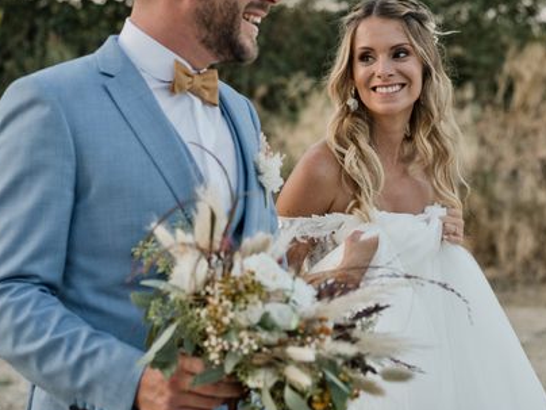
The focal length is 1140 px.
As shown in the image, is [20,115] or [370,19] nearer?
[20,115]

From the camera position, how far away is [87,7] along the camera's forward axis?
1330cm

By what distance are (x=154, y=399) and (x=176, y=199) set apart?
1.40ft

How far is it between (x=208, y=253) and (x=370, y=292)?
0.30 metres

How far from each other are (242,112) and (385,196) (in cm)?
179

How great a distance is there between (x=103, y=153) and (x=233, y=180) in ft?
1.22

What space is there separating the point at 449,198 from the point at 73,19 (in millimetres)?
9615

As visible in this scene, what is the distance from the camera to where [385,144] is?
453 cm

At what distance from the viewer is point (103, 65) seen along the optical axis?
2372 mm

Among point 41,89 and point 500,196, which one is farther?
point 500,196

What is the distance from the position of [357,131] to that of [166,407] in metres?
2.61

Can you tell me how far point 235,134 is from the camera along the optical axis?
2.59 meters

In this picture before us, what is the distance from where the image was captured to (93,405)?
2.07 meters

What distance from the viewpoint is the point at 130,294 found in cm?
217

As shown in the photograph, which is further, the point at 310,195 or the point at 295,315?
the point at 310,195

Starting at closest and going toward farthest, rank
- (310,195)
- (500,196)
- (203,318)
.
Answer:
(203,318) < (310,195) < (500,196)

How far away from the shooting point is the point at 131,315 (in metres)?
2.22

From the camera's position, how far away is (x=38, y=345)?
2.01 metres

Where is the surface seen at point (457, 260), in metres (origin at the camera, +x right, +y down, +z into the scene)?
(0.70, 0.21, 4.35)

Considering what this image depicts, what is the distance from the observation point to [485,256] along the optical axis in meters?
9.46

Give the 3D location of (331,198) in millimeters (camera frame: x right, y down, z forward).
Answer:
(222, -26, 4303)

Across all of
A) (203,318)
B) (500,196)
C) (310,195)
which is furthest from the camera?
(500,196)

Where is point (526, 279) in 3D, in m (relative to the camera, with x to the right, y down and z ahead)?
(2.03, 0.59, 9.18)
